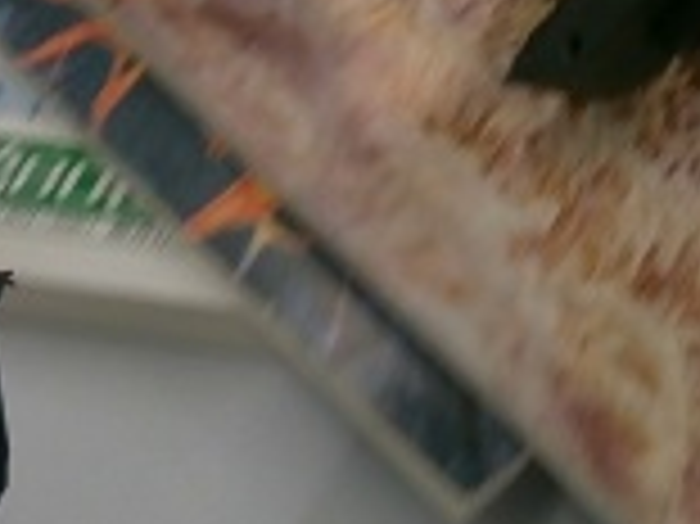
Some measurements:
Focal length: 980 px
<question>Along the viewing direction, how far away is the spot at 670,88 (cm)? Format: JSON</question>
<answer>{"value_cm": 15}</answer>
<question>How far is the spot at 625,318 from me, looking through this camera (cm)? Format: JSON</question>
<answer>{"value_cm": 14}</answer>
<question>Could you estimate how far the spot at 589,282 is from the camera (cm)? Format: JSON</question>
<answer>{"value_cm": 14}</answer>
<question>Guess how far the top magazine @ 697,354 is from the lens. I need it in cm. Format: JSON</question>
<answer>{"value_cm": 13}</answer>
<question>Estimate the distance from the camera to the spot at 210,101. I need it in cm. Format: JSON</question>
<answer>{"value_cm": 16}</answer>
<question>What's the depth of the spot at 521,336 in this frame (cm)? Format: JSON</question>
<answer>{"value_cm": 14}</answer>
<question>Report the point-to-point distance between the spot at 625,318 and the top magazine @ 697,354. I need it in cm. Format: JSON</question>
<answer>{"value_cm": 1}</answer>
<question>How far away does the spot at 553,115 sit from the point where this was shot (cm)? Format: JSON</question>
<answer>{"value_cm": 15}</answer>
